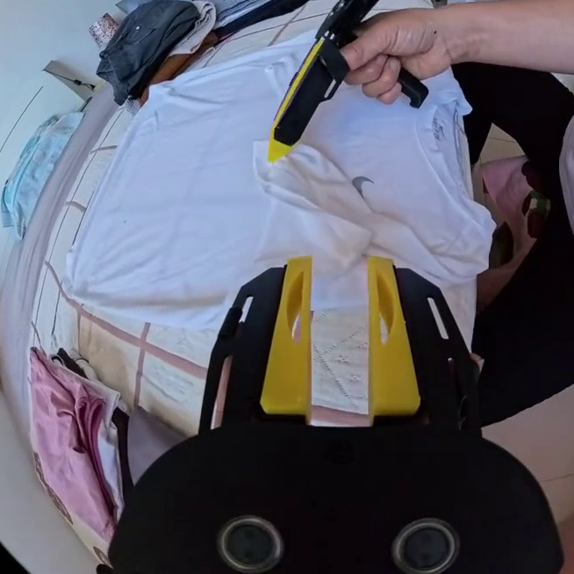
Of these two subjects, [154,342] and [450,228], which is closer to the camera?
[450,228]

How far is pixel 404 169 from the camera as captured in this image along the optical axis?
0.213 metres

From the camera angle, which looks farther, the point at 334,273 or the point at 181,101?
the point at 181,101

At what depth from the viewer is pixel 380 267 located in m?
0.106

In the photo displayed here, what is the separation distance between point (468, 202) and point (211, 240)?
0.940ft

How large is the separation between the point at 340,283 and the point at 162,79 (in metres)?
0.721

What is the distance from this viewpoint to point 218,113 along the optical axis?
13.58 inches

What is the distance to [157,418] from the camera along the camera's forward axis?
26.3 centimetres

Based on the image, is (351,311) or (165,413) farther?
(165,413)

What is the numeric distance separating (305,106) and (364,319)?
0.192 meters

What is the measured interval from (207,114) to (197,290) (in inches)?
12.46

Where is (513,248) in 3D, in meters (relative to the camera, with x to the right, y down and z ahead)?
(0.504, -0.075, 0.393)

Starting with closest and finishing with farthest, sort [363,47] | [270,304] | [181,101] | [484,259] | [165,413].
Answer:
[270,304], [363,47], [484,259], [165,413], [181,101]

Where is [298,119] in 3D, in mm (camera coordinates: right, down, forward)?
(6, -145, 184)

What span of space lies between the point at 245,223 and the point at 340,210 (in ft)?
0.344

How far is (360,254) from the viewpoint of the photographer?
21.0cm

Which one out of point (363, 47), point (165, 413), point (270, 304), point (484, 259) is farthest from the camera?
point (165, 413)

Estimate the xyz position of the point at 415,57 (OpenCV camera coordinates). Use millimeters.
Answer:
(113, -219, 146)

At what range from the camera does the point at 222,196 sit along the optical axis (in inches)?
11.27

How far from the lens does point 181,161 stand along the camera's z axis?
0.345 metres

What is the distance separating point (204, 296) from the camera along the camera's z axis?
26.2 cm

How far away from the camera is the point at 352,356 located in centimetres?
19.7

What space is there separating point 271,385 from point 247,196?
0.244m
